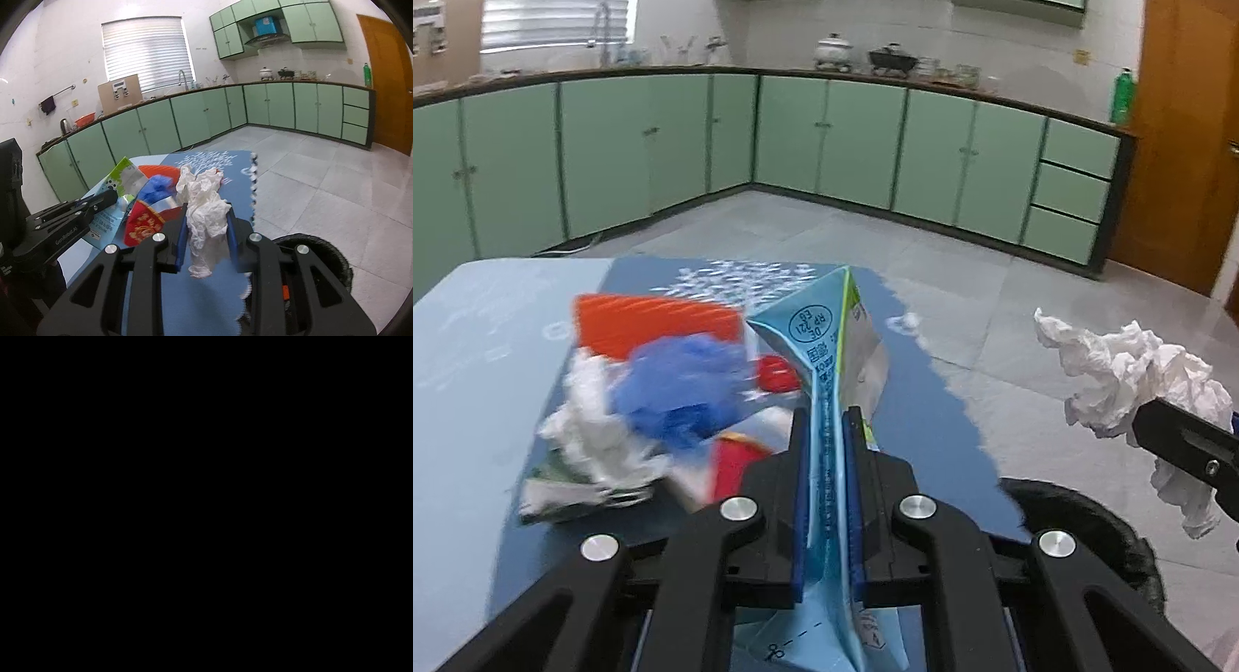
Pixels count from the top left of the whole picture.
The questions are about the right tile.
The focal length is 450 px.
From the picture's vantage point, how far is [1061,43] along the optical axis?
1.87m

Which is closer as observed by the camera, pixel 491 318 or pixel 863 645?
pixel 863 645

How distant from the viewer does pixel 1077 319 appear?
1590 millimetres

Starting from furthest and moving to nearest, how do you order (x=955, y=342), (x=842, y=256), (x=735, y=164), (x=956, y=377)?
(x=735, y=164)
(x=842, y=256)
(x=955, y=342)
(x=956, y=377)

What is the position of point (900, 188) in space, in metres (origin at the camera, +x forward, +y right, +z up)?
(2.248, 0.387, 0.770)

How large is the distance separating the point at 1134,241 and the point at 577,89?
295.5 centimetres

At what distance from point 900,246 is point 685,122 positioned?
1.22 meters

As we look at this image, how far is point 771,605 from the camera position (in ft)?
0.23

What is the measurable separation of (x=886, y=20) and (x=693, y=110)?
1347 mm

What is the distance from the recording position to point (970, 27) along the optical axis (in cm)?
206.6

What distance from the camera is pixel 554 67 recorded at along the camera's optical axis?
4.999 ft

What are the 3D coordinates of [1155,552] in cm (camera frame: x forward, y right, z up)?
(70.4, 71.8, -49.3)

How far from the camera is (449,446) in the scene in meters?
0.24

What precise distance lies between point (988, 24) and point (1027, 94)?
475 millimetres

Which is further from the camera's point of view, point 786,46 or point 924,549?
point 786,46

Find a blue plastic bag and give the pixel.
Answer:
(679, 384)

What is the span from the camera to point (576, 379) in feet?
0.78

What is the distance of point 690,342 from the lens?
0.26m

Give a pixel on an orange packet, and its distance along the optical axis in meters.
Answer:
(649, 323), 0.303 meters
